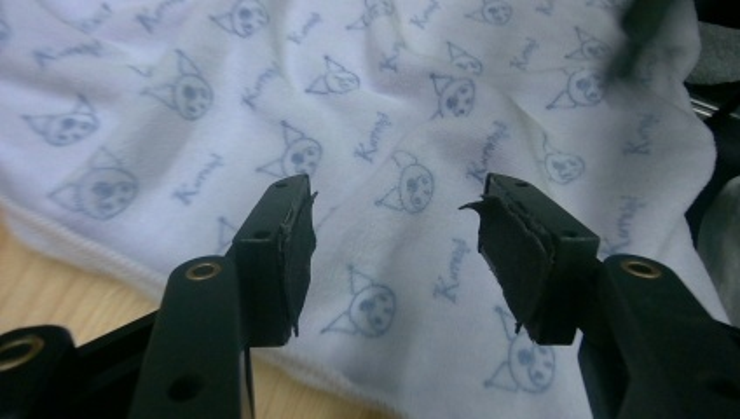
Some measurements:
Operator: Give the depth of point (x=229, y=189) relative to the camera. (in inches) No need to be exact. Tell me briefly.
Robot: From the lens, point (x=229, y=189) is about 6 inches away.
Operator: Tell me how far into the scene point (x=494, y=266) sits, measured from the camera. (in inches) No need to be exact. Tell me briefly.
Robot: Point (x=494, y=266) has a depth from the camera of 4 inches.
Operator: Find the depth of point (x=569, y=34). (in inches) No need to be exact. Tell me briefly.
Robot: Point (x=569, y=34) has a depth from the camera of 8 inches.
Operator: From where the camera is, is point (x=438, y=341) the more distant one compared to point (x=234, y=124)? Return a boolean.
Robot: False
Operator: What is the distance between the camera and point (x=501, y=88), in inches? No need to be exact. Tell me briefly.
Robot: The scene depth at point (x=501, y=88) is 8 inches.
Operator: What is the direct line distance between point (x=501, y=88) and point (x=494, y=266), in inches? No need to be exact. Use a full sentence.
Robot: The direct distance between point (x=501, y=88) and point (x=494, y=266) works out to 5 inches.
Operator: What's the distance from my viewpoint to point (x=398, y=126), in inches? No need to be exact. Use a full sentence.
Robot: In this image, the depth of point (x=398, y=126) is roughly 7 inches.
